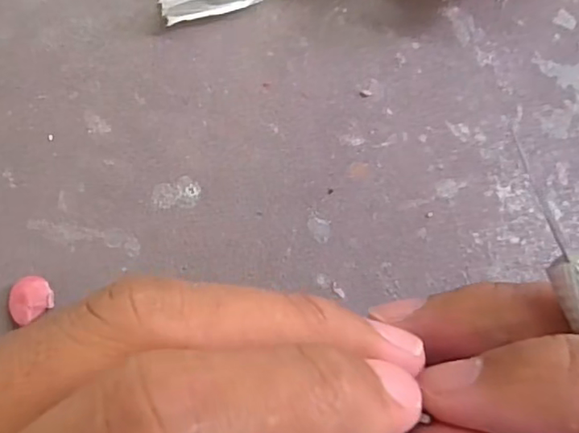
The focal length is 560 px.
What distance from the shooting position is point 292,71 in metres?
0.147

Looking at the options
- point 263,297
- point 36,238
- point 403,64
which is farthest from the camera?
point 403,64

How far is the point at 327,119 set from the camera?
14.8 centimetres

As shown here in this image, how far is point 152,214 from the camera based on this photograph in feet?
0.441

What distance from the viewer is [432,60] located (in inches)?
6.16

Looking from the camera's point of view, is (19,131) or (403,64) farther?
(403,64)

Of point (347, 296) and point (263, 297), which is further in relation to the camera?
point (347, 296)

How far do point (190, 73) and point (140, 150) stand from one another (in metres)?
0.024

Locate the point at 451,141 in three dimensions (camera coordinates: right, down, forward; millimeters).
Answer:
(42, -20, 156)

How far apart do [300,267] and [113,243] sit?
0.047 m

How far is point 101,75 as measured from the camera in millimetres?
135

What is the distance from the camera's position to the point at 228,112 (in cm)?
14.2

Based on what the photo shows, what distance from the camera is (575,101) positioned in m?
0.165

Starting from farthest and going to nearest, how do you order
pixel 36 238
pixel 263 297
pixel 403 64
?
pixel 403 64 → pixel 36 238 → pixel 263 297

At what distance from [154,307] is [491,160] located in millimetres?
111

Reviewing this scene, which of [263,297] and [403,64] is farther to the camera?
[403,64]

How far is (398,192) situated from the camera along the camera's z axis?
0.151m

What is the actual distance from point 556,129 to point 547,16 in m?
0.032

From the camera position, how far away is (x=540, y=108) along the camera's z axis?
162mm

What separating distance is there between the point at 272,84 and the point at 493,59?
6.1 cm

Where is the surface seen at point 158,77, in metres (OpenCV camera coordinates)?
(-0.034, -0.035, 0.138)

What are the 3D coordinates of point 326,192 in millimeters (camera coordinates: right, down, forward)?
(9, -6, 146)

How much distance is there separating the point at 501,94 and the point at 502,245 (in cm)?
4.1
